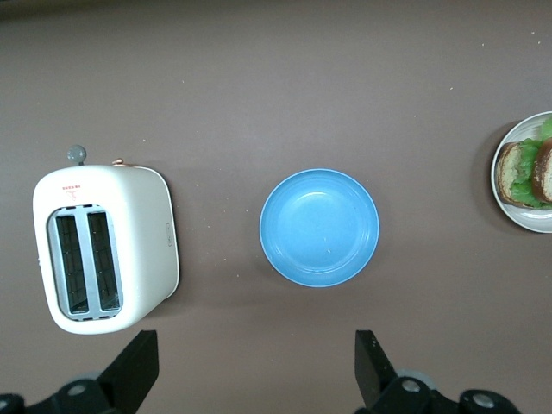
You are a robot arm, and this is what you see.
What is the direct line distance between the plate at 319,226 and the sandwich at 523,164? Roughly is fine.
Around 0.34 m
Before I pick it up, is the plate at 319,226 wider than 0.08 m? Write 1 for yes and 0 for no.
1
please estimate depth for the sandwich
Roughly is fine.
Around 0.52 m
